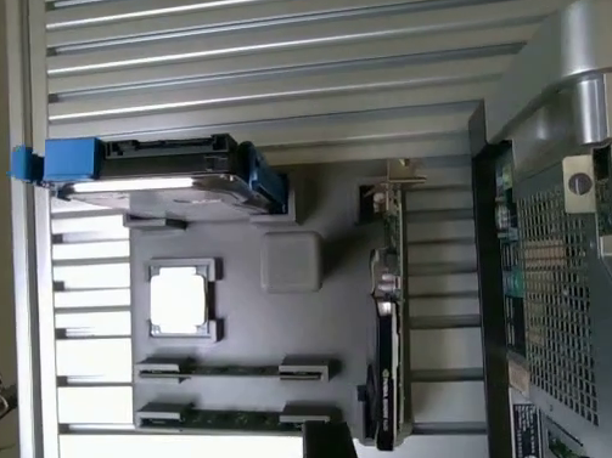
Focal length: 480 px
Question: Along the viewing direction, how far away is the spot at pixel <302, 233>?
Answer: roughly 22.7 centimeters

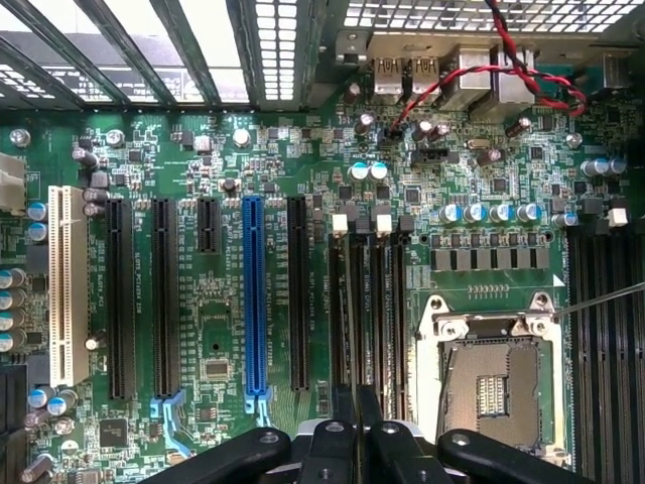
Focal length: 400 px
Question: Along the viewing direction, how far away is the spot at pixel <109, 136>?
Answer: roughly 18.3 centimeters

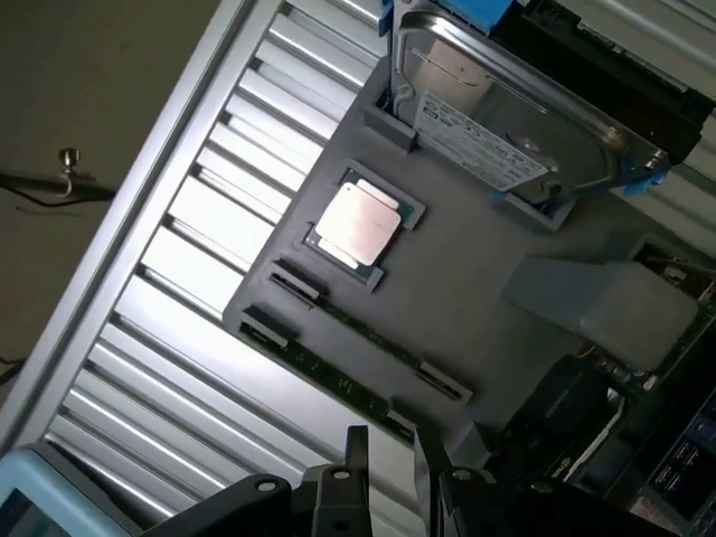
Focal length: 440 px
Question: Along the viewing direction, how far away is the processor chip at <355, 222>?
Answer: roughly 26.9 centimeters

